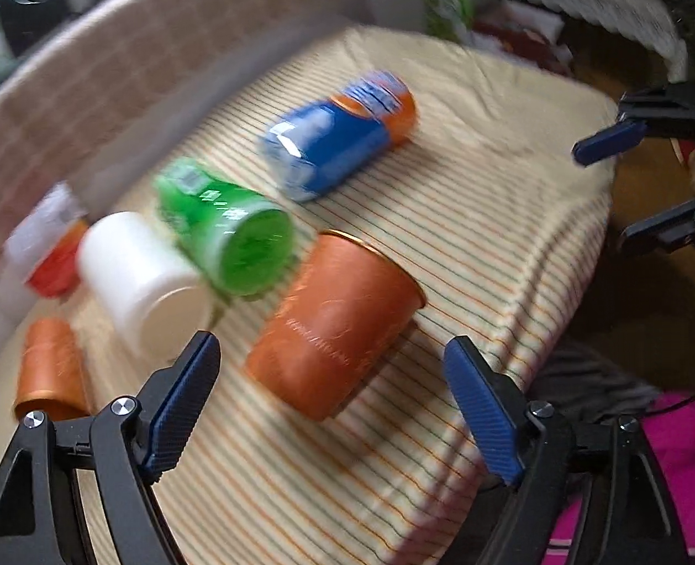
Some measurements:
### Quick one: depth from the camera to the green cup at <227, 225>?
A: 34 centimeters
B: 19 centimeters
B: 19 centimeters

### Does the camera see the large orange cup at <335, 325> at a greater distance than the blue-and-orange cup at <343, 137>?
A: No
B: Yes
A: No

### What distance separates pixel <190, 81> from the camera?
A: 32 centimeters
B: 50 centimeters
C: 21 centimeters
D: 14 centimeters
A: 32 centimeters

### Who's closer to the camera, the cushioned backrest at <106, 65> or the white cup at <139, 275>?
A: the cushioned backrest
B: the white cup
B: the white cup

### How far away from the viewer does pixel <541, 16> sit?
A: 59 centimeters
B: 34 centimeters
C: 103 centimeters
A: 59 centimeters

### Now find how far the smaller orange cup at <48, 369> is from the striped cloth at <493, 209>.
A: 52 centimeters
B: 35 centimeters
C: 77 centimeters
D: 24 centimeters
B: 35 centimeters

